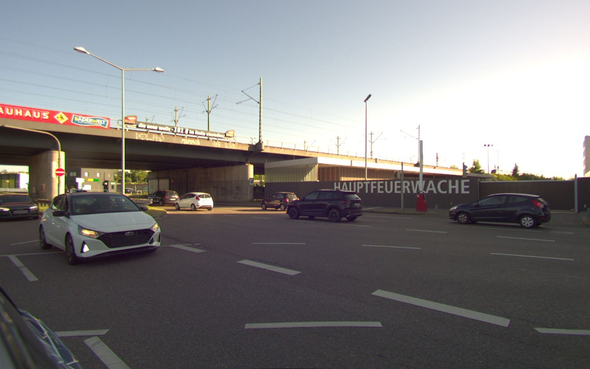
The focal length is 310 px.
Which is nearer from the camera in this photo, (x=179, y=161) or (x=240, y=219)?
(x=240, y=219)

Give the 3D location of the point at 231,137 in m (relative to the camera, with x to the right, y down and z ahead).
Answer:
(-6.99, -5.29, 36.16)

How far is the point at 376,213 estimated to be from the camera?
1396 centimetres

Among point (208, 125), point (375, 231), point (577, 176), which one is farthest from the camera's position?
point (208, 125)

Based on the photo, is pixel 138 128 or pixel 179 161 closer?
pixel 138 128

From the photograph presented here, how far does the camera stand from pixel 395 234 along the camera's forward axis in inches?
413

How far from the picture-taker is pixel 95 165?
43.0 metres

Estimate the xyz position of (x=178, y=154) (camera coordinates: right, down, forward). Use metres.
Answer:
(-12.53, -3.17, 34.29)

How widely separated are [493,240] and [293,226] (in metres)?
7.03

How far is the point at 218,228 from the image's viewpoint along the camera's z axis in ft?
39.8

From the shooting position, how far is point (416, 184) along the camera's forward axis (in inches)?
1006

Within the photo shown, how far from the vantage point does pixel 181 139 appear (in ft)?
106

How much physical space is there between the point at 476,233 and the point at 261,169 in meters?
44.1

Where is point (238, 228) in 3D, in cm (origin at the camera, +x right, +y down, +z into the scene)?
(-207, 176, 1231)

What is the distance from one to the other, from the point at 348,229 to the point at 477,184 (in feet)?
52.0

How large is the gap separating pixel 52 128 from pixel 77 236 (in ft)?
81.5

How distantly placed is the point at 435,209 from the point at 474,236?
14310mm

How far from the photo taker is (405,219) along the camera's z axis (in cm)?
1763

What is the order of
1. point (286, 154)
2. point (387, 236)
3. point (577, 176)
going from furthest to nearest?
point (286, 154) > point (577, 176) > point (387, 236)

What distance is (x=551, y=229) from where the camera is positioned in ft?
40.2

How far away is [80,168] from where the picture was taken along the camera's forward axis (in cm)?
4890

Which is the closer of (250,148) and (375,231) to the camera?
(375,231)

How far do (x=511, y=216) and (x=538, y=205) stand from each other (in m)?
1.04
